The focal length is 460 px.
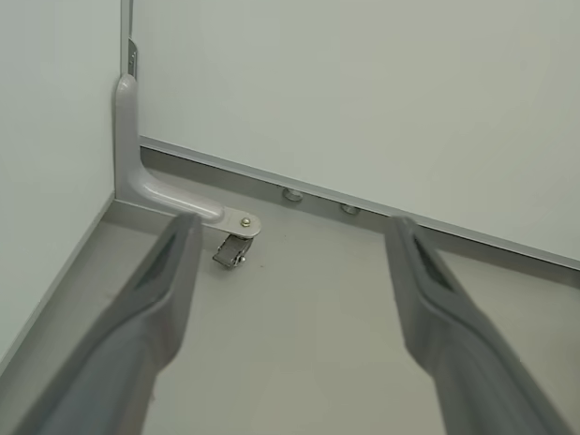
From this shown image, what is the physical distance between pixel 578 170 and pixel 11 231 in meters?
0.716

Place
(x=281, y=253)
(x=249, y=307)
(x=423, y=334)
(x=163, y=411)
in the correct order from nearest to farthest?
(x=423, y=334) < (x=163, y=411) < (x=249, y=307) < (x=281, y=253)

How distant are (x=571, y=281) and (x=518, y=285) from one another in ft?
0.414

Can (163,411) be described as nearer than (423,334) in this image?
No

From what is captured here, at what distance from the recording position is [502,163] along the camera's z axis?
670mm

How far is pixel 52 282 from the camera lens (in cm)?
49.6

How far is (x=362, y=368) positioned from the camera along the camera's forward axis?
0.618m

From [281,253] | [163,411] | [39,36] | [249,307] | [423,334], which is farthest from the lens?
[281,253]

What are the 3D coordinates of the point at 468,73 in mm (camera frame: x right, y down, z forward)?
(230, -184, 583)

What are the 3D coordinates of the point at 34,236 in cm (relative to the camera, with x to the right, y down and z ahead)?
(-23.6, 1.8, 41.8)

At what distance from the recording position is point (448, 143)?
65.7cm

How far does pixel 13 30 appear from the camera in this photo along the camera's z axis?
0.972ft

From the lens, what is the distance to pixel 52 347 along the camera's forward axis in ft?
1.736

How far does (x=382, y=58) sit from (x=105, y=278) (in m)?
0.464

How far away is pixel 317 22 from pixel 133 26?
0.238 m

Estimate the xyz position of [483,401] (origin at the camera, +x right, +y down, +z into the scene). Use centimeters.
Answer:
(3.0, 2.8, 7.1)

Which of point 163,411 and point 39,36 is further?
point 163,411

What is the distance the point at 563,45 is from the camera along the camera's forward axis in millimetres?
547

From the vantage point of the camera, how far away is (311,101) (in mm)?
632

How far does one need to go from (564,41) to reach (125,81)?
51.8cm

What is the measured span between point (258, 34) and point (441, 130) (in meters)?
0.285

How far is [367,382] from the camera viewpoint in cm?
60.6

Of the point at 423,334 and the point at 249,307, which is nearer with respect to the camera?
the point at 423,334
